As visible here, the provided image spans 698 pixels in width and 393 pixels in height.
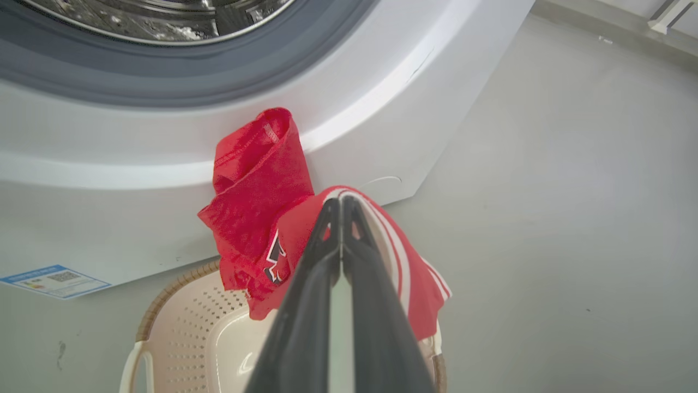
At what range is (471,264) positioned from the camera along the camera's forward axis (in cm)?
51.2

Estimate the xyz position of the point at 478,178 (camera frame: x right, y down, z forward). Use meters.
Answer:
(0.312, -0.025, 0.631)

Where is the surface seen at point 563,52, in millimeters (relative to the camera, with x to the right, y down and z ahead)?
(853, -541, 1014)

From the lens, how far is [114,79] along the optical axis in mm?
190

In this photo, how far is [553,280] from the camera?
19.98 inches

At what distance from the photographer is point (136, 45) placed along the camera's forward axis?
24.3cm

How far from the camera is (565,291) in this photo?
49.6 cm

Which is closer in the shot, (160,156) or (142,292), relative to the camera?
(160,156)

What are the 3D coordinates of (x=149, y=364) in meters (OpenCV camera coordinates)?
(-0.206, 0.184, 0.271)

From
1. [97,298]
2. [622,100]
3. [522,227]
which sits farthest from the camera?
[622,100]

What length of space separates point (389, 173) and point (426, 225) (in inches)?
7.53

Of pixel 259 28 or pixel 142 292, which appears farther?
pixel 142 292

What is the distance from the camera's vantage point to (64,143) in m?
0.211

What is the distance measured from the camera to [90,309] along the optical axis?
408 mm

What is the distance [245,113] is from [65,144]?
14.8cm

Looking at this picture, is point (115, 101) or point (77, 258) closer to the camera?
point (115, 101)

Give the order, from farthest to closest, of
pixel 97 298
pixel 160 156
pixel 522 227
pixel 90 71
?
pixel 522 227 → pixel 97 298 → pixel 160 156 → pixel 90 71

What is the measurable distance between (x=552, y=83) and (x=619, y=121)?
0.232 m

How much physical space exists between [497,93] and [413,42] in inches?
28.25

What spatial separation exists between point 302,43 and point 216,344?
427mm

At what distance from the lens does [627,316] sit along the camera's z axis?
47.7cm

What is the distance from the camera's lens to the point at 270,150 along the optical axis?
0.756 feet

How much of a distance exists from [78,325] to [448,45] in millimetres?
636
